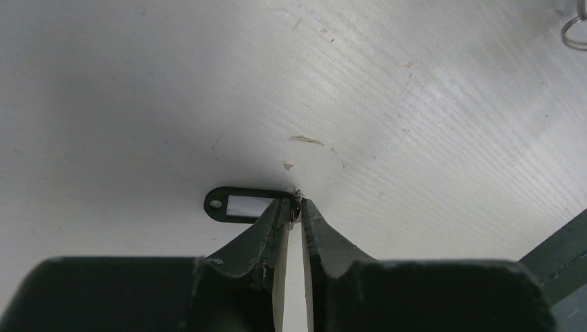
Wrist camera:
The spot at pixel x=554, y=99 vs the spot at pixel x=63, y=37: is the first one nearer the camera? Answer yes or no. No.
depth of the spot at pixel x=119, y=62 ~10.9 cm.
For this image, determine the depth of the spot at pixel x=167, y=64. ~11.3 cm.
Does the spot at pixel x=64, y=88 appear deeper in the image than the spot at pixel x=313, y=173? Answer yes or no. No.
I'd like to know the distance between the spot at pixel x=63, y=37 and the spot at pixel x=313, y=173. ~11.4 cm.
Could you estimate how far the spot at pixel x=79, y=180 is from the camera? ~13.1 cm.
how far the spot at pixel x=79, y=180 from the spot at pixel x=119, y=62 ~5.8 cm.
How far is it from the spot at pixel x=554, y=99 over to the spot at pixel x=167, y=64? ~19.7 cm.
